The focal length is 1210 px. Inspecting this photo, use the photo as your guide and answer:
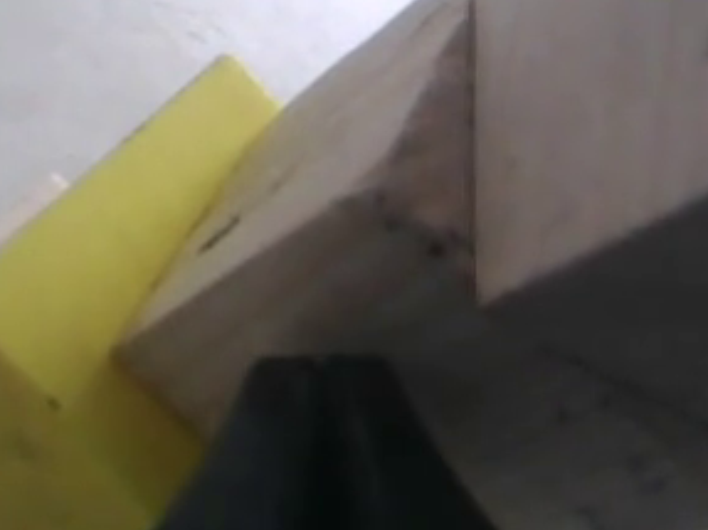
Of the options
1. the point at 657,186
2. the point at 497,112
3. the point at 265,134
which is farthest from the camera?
the point at 265,134

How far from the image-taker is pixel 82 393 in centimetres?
13.7

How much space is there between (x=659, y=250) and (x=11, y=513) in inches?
3.75

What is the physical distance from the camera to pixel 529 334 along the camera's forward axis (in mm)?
104

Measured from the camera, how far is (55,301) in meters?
0.14

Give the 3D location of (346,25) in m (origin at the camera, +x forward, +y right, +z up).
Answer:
(0.417, -0.002, 0.083)

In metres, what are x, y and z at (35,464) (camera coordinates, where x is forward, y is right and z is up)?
(0.143, -0.037, -0.023)

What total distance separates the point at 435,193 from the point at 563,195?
1.3 centimetres

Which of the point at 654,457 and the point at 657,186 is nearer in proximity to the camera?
the point at 657,186

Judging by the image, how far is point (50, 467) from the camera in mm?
142

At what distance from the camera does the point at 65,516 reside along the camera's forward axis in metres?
0.15

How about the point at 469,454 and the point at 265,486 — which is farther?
the point at 469,454

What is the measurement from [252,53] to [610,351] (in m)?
0.29

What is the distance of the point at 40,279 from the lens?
13.9 cm

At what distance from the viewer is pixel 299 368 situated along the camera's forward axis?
11.5cm

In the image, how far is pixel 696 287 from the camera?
0.09 metres

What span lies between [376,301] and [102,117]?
237 millimetres

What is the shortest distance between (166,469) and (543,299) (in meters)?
0.06

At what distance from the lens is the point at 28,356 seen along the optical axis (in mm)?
135

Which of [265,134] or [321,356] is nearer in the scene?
[321,356]

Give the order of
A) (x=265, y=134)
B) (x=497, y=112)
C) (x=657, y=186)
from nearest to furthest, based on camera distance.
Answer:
(x=657, y=186), (x=497, y=112), (x=265, y=134)

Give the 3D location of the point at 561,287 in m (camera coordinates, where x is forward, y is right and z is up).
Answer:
(0.095, 0.016, -0.002)
